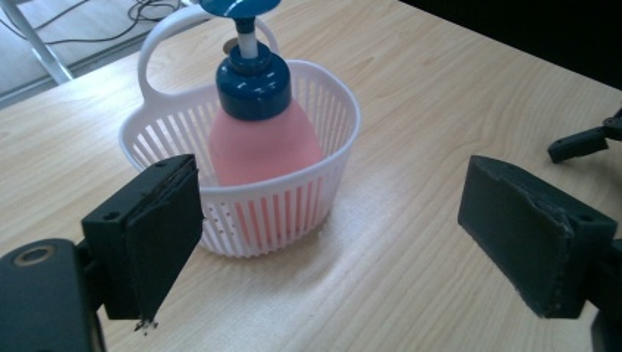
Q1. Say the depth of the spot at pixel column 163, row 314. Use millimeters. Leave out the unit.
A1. 213

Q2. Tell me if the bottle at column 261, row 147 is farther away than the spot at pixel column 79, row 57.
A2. no

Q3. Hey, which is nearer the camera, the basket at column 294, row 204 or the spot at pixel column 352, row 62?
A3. basket at column 294, row 204

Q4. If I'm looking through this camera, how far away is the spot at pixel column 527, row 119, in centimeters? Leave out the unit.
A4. 33.1

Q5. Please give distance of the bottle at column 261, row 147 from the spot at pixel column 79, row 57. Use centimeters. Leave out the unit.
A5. 173.8

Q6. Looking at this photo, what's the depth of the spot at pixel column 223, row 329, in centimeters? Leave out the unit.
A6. 20.8

